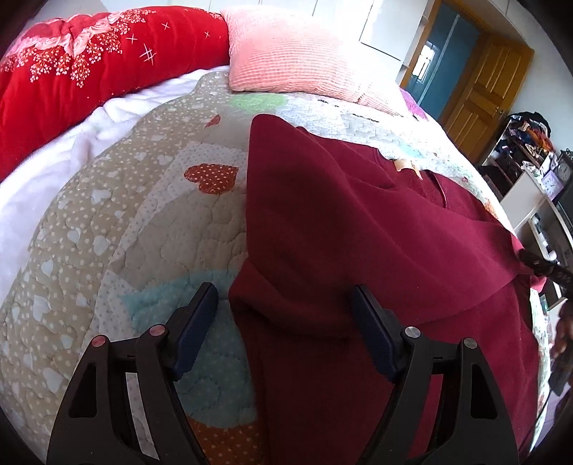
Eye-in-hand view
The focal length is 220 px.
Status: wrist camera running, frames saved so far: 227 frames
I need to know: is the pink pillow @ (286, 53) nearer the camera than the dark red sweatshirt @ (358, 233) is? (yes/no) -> No
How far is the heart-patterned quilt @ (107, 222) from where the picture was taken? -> 11.7 cm
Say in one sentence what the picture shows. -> The picture shows a dark maroon piece of clothing lying folded over on a bed, with black gripper fingers in the foreground.
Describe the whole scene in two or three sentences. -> A dark red garment is draped over a bed with a patterned quilt, in front of black gripper fingers. A pink pillow and a red patterned cushion or cover lie further back on the bed. A wooden door stands in the background on the right.
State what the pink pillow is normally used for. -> It is normally used to rest the head on while lying down.
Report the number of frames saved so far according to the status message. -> 227 frames
